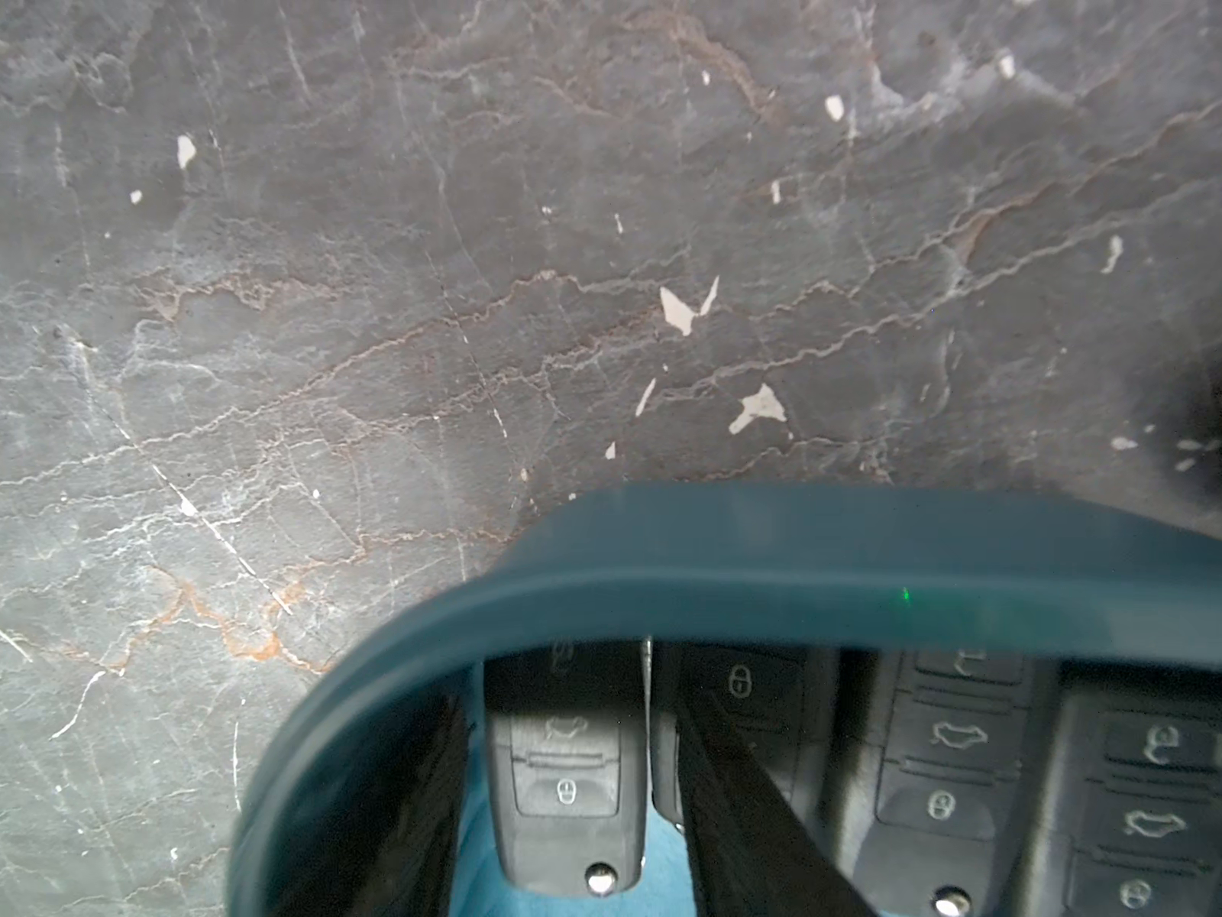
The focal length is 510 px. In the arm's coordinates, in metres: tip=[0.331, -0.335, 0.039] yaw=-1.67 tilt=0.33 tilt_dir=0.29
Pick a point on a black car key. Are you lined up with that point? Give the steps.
Black car key: at (543, 816)
Where the gripper would land: (570, 729)
Gap right in the image ≈ -0.004 m
Gap up in the image ≈ -0.011 m
Image right, in the arm's axes = (cos(yaw), sin(yaw)) = (cos(-1.67), sin(-1.67)) = (-0.099, -0.995)
Image up, in the arm's axes = (-sin(yaw), cos(yaw)) = (0.995, -0.099)
Move = gap right × image right + gap up × image up = -0.004 × (-0.099, -0.995) + (-0.011) × (0.995, -0.099) = (-0.011, 0.005) m
New position = tip + move = (0.331, -0.335) + (-0.011, 0.005) = (0.320, -0.330) m
Distance to move = √((-0.011)² + 0.005²) = 0.012 m
Lined up (within 0.02 m)? 0.012 < 0.02, so yes
